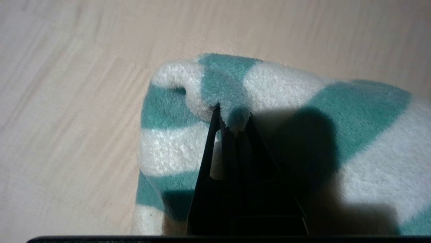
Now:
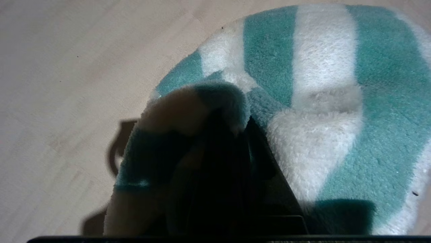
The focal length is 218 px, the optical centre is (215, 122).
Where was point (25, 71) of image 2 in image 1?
out of view
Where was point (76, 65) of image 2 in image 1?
out of view
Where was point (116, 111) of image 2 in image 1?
out of view
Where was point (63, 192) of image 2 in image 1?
out of view
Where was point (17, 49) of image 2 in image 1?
out of view
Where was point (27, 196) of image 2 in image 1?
out of view
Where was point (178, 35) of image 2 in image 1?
out of view
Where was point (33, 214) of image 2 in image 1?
out of view
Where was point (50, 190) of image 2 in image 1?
out of view
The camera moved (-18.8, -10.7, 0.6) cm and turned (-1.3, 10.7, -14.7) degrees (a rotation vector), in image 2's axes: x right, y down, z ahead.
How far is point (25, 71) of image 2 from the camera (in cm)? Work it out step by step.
Match in image 1: out of view, so can't triangulate
Depth by eye: about 14.9 cm
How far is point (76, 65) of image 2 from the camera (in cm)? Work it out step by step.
Match in image 1: out of view, so can't triangulate
Depth by eye: about 15.3 cm
